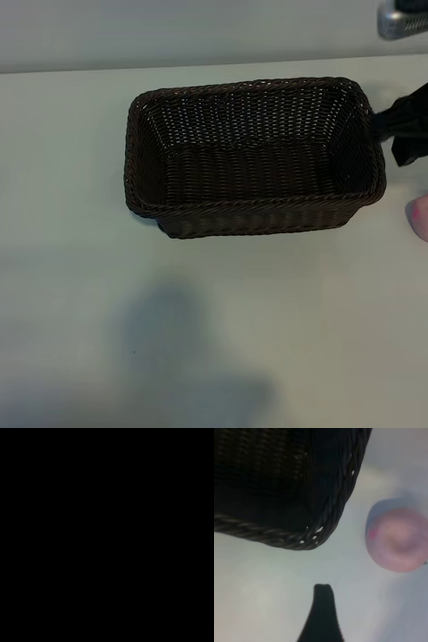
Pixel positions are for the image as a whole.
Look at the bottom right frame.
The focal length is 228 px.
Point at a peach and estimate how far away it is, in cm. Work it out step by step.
Pixel: (399, 539)
Endpoints: (398, 508), (398, 571)
Span in the image = 571 − 508 = 63 px
Real span ≈ 5.5 cm
Depth = focal length × real span / span in the image = 228 × 5.5 / 63 = 19.9 cm
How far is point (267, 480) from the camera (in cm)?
21.4
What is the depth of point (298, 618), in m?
0.22
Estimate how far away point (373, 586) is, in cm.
21.7
